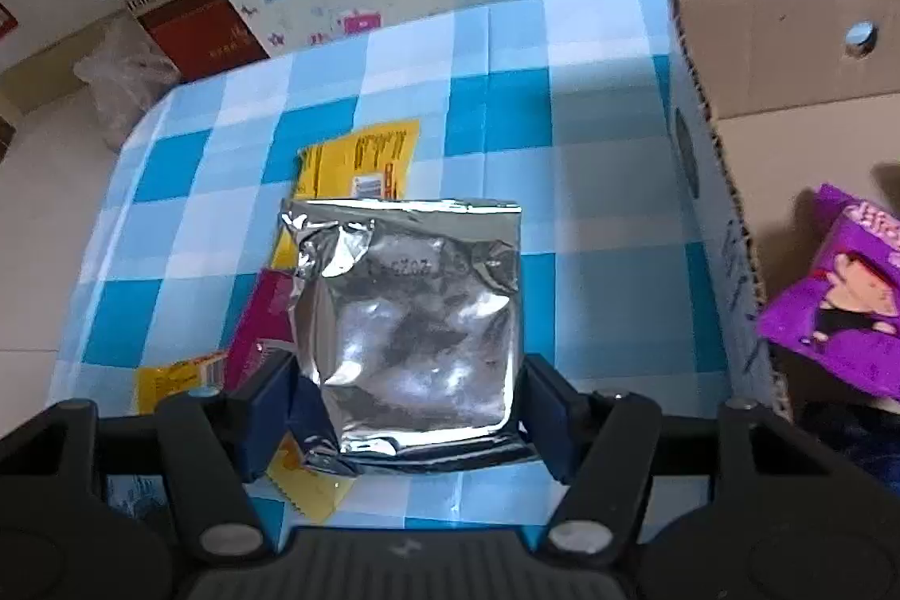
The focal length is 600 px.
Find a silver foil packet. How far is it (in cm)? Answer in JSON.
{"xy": [413, 319], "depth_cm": 13.1}
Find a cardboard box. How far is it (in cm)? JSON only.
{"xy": [811, 64], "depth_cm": 20.5}
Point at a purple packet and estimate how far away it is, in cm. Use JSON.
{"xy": [891, 319], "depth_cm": 12.2}
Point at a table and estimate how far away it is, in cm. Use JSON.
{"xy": [493, 64], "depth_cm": 31.2}
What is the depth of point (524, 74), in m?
0.302
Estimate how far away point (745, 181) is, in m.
0.219
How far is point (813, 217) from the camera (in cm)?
20.1
